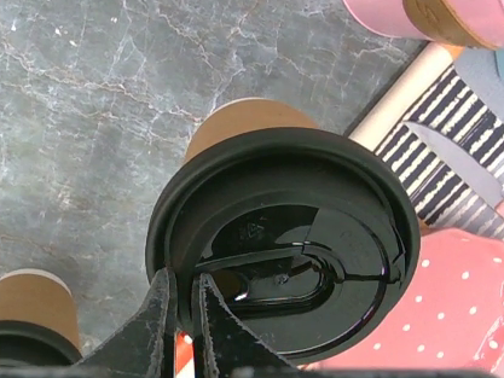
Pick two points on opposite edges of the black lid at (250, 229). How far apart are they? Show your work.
Real size ≈ 8.5 cm
Edge pixels: (158, 203), (410, 276)
Size in the image = √((410 - 158)² + (276 - 203)²) = 262 px
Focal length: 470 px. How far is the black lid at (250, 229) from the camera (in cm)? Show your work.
Depth = focal length · real size / size in the image = 470 · 8.5 / 262 = 15.2 cm
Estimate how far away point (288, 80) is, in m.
0.32
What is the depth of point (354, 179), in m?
0.14
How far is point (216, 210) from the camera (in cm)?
13.6
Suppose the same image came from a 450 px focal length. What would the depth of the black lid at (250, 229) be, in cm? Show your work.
Depth = focal length · real size / size in the image = 450 · 8.5 / 262 = 14.6 cm
